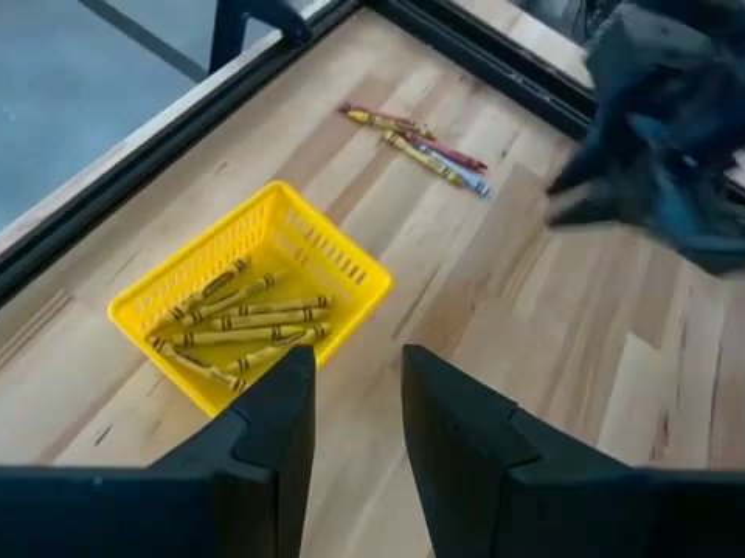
If this photo were flipped vertically, would the crayon at 232,323 appear on the left or right side of the gripper? Left.
Sideways bump of the crayon at 232,323 with the gripper: leading edge is right or left, camera view? Left.
